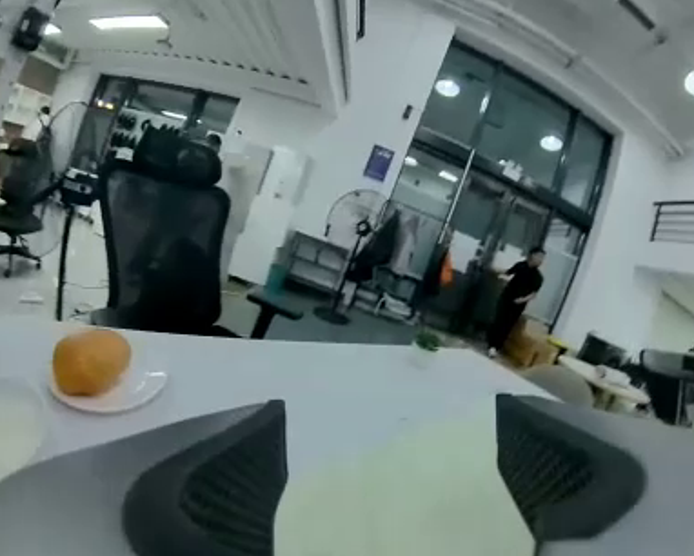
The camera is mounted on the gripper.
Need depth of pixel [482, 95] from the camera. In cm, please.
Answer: 337.1 centimetres from the camera.
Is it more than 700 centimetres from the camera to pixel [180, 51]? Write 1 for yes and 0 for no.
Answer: 0
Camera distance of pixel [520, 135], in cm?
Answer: Pixel [520, 135] sits about 343.5 centimetres away.
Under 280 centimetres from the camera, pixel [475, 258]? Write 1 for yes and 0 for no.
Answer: 0
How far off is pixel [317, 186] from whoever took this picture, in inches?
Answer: It's about 135.6 inches away.
